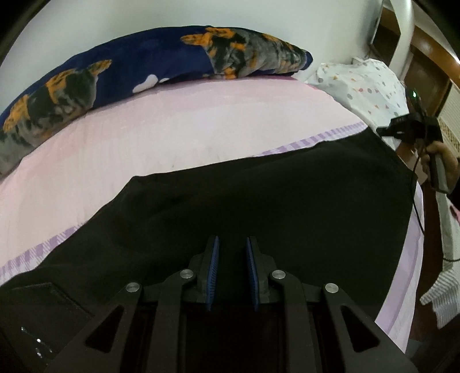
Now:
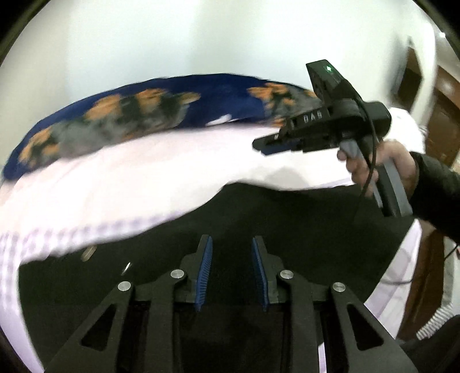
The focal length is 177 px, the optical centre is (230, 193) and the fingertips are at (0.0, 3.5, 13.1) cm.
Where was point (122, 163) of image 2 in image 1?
[36, 171]
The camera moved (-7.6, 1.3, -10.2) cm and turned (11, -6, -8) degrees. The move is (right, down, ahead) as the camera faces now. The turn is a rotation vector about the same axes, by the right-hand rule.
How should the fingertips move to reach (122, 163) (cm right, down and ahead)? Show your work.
In image 1: (36, 171)
Lens distortion: too large to triangulate
Depth ≈ 27.7 cm
Right of the camera ≈ -19.9 cm
Down from the camera ≈ -5.5 cm
Offset = (right, down, depth) - fingertips = (-19.9, -5.5, 27.7) - (0.0, 3.5, 13.1) = (-19.9, -9.0, 14.6) cm
Between the fingers? no
